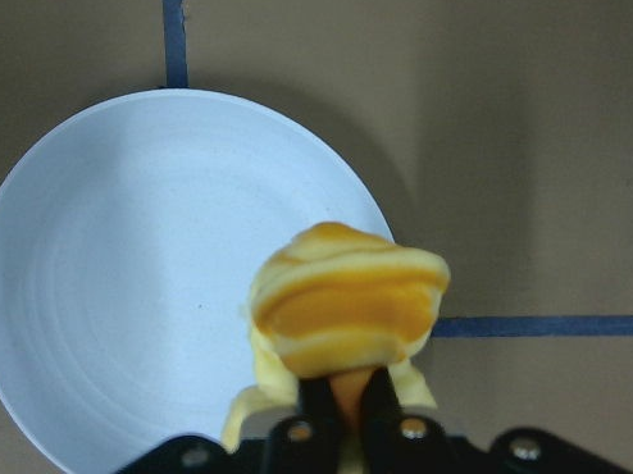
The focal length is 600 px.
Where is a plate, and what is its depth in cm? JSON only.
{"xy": [131, 229], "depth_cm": 29.3}
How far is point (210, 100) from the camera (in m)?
0.263
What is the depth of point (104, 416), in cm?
30.2
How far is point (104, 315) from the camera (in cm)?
30.0
